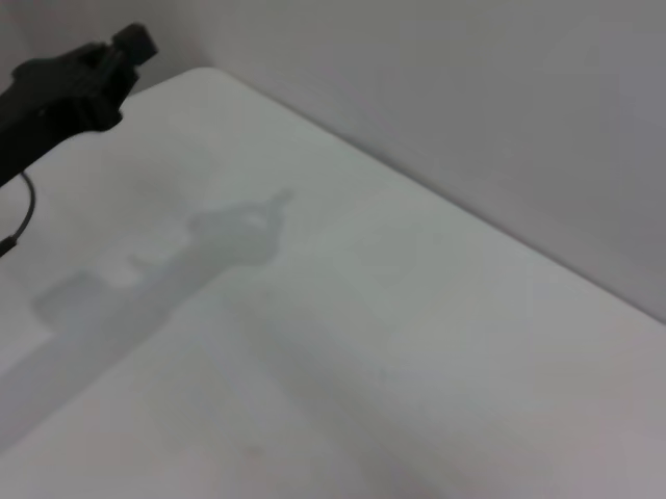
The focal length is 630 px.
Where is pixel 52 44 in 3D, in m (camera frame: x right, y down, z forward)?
(-0.460, -0.331, 1.018)

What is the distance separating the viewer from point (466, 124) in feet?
1.403

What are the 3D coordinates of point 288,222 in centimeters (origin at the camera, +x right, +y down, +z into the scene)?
(-4.2, -2.3, 51.0)

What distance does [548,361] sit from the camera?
1.315ft

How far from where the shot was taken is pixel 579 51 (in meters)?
0.327

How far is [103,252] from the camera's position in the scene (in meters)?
0.503

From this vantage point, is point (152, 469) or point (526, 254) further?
point (526, 254)

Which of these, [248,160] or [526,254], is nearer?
[526,254]

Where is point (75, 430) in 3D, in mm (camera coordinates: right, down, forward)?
(-163, 111, 392)

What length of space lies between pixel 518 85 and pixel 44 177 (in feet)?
1.407

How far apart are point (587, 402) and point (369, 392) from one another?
130 mm

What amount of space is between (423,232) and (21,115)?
11.51 inches

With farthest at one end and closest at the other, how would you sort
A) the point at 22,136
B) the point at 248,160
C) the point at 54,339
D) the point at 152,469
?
the point at 248,160, the point at 54,339, the point at 152,469, the point at 22,136

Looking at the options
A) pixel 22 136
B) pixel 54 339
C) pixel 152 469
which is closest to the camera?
pixel 22 136

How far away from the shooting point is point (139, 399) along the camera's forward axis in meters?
0.404

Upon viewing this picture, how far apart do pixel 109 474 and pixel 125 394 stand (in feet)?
0.175

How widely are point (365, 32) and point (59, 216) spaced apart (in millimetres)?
298

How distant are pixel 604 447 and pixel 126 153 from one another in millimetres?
469

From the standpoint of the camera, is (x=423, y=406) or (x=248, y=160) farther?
(x=248, y=160)

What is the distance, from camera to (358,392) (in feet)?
1.296

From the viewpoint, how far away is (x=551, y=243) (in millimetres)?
447

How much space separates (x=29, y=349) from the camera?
439 millimetres

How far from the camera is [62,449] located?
383mm
